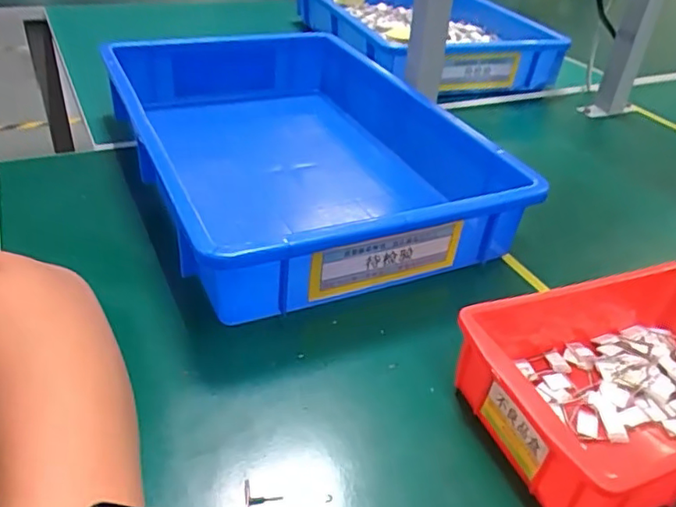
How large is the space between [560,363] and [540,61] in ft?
1.866

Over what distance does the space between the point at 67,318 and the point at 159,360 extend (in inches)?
3.31

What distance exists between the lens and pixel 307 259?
386 mm

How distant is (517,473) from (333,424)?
0.360 ft

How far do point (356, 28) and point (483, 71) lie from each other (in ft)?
0.648

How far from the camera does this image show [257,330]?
1.366 feet

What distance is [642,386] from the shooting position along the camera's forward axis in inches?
15.11

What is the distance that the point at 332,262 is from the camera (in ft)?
1.352

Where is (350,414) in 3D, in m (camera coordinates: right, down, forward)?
(0.007, 0.100, 0.362)

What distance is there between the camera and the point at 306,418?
0.359 m

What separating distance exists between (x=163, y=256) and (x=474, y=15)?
2.174 ft

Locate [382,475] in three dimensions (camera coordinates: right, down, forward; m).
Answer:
(0.025, 0.126, 0.331)

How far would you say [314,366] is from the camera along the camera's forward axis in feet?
1.291

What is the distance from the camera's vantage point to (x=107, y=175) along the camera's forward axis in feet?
1.755

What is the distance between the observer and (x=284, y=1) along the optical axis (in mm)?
1016

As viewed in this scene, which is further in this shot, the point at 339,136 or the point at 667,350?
the point at 339,136

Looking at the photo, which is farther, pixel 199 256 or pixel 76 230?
pixel 76 230

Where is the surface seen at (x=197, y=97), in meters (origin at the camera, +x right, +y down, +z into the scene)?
(-0.159, -0.176, 0.661)

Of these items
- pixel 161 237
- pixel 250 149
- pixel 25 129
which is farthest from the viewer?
pixel 25 129

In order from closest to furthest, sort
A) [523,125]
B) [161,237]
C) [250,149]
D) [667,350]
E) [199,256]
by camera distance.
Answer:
[199,256] < [667,350] < [161,237] < [250,149] < [523,125]

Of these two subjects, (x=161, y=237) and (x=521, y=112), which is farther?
(x=521, y=112)

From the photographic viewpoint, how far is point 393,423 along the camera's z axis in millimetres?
359
